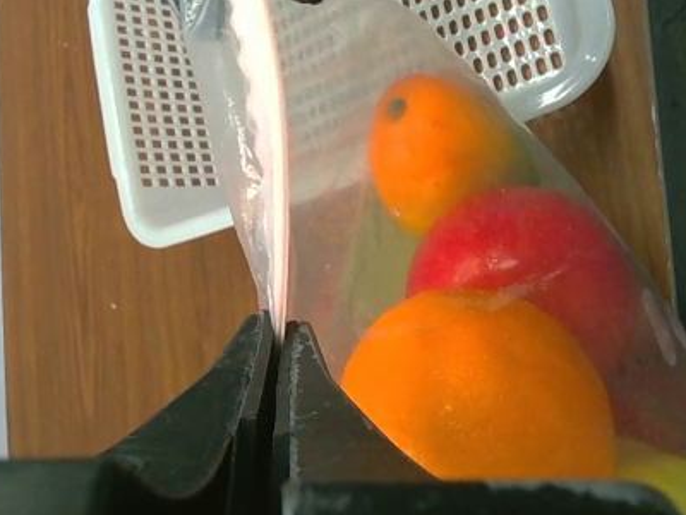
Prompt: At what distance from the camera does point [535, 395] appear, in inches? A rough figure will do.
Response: 7 in.

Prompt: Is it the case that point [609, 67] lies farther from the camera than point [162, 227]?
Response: Nope.

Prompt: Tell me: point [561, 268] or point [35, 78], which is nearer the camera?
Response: Point [561, 268].

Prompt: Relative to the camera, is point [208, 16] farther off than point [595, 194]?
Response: Nope.

